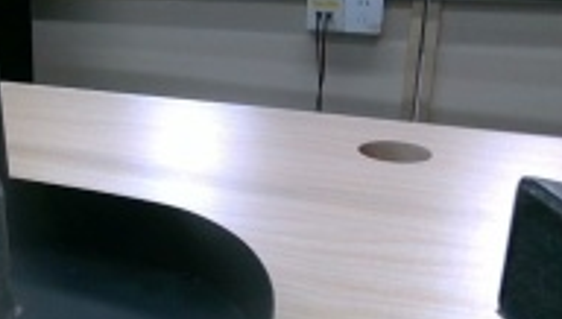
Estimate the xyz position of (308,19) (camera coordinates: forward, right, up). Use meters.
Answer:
(1.498, 0.059, 0.324)

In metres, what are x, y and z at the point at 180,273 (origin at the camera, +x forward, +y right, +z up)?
(0.259, -0.042, -0.047)

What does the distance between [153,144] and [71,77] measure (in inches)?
56.41

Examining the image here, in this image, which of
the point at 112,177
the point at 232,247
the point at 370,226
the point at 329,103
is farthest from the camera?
the point at 329,103

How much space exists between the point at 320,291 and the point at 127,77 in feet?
5.044

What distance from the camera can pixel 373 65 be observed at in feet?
4.911

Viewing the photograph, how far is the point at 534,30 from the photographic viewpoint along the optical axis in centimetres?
135.3

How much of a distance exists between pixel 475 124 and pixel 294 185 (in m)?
1.152

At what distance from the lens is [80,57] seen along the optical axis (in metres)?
1.742

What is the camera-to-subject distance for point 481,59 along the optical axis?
140.9 centimetres

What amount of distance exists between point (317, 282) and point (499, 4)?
1.224m

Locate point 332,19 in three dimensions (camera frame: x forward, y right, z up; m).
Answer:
(1.476, 0.111, 0.318)

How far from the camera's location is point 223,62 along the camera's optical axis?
1.610m

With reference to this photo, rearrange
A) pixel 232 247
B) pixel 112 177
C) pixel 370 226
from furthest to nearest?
pixel 112 177, pixel 370 226, pixel 232 247

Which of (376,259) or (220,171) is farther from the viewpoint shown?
(220,171)

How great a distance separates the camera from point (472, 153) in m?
0.453

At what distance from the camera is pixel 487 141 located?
0.479m

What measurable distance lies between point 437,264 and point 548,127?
1206 millimetres

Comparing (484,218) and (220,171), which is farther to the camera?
(220,171)

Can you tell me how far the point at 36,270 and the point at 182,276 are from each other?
0.208 ft

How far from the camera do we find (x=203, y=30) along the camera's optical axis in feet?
5.253

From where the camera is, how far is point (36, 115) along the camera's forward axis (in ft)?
1.737
